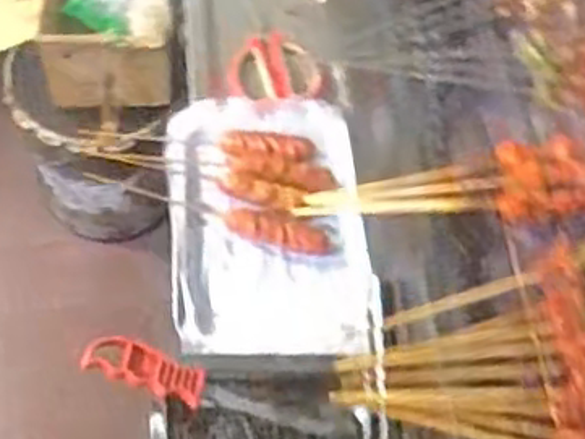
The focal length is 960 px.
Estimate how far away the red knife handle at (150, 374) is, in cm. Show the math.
Edges: (86, 347), (203, 398)
Physical size ≈ 10.3 cm
Size in the image = sqrt((203 - 86)^2 + (398 - 347)^2) = 128 px
Depth = focal length * physical size / size in the image = 960 * 10.3 / 128 = 77.2 cm
